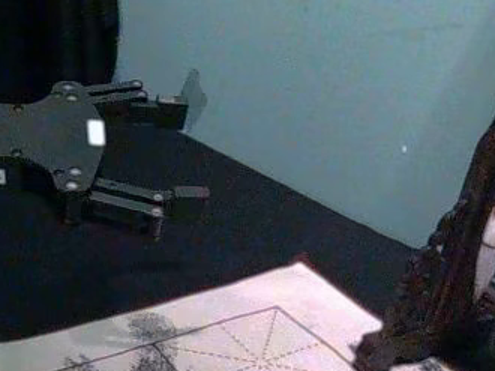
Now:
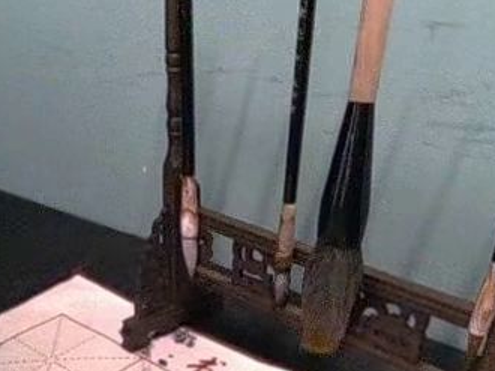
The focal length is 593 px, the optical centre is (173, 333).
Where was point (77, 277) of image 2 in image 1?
[298, 264]
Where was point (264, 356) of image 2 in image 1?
out of view
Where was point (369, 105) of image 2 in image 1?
out of view
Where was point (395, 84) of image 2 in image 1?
out of view
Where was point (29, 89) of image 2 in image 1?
[278, 36]
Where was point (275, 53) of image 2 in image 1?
out of view
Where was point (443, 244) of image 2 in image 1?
out of view
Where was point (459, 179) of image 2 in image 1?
out of view
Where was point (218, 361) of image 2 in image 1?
out of view
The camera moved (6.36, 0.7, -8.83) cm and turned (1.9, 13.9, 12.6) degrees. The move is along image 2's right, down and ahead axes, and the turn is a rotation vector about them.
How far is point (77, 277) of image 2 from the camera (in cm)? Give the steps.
Match in image 1: (298, 264)
Lens distortion: small
With the camera's turn undone = (298, 264) rotated by (-1.9, -13.9, -12.6) degrees = (138, 275)
Parallax in x = 138 − 77 = 61 px
Pixels from centre = 138 − 173 = -35 px
Depth = (focal length × move right − pixels from centre × move ahead) / parallax = (593 × 6.36 − (-35) × (-8.83)) / 61 = (3771.48 − 309.05) / 61 = 3462.43 / 61 = 56.8 cm
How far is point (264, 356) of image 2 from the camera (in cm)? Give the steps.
Match in image 1: out of view, so can't triangulate
Depth ≈ 44.4 cm
